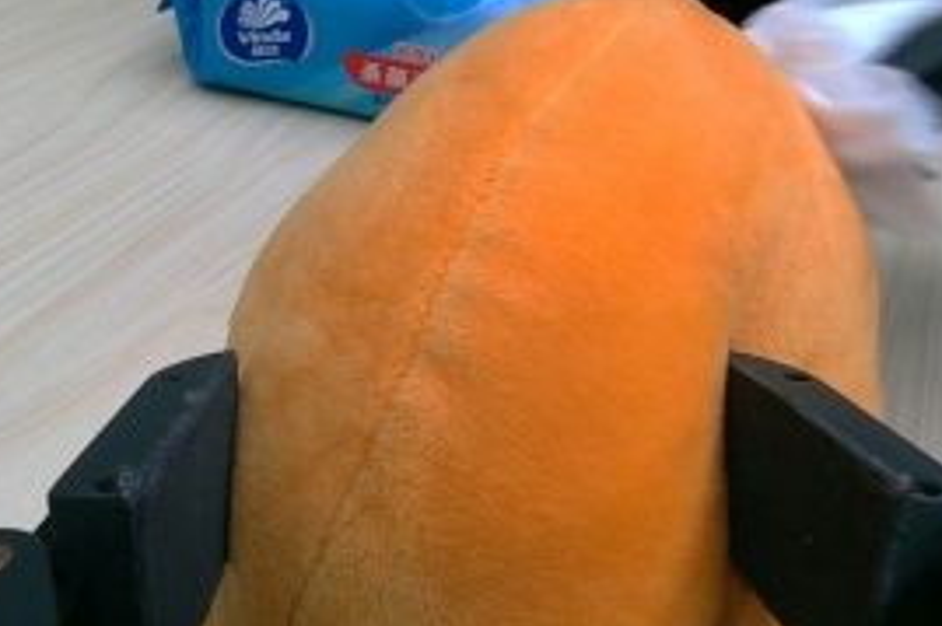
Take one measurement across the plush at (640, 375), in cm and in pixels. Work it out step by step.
Real size ≈ 8.4 cm
Edge pixels: (231, 336), (876, 398)
Apparent size = √((876 - 231)² + (398 - 336)²) = 648 px
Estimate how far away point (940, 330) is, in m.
0.263
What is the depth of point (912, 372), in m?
0.245
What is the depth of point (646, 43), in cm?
9.1
